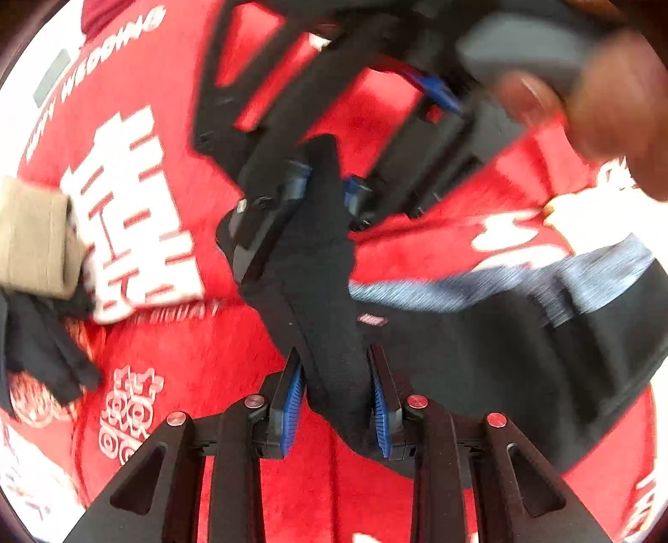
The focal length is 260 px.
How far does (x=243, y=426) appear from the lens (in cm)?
6.5

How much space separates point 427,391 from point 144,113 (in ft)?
1.49

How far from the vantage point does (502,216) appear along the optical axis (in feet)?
0.96

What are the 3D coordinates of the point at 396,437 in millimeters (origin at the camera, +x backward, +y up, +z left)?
(-65, -50, -19)

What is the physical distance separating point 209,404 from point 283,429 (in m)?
0.26

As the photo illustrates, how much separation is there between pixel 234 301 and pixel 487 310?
0.34m

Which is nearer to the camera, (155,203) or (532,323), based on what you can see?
(532,323)

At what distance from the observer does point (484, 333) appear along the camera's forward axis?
15.7cm

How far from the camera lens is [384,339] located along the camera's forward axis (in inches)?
6.01

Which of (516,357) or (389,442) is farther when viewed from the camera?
(516,357)

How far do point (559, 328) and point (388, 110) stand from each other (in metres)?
0.27

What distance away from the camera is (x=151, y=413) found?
0.27m

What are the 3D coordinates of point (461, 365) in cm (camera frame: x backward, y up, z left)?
(-14.5, -5.9, -8.2)

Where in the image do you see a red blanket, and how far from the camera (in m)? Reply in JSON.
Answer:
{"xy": [234, 368], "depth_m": 0.297}

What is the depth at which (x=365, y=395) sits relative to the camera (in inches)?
3.78

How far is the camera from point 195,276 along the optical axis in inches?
14.25

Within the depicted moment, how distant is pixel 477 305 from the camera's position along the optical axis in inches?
6.61

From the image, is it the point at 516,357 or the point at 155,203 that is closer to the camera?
the point at 516,357
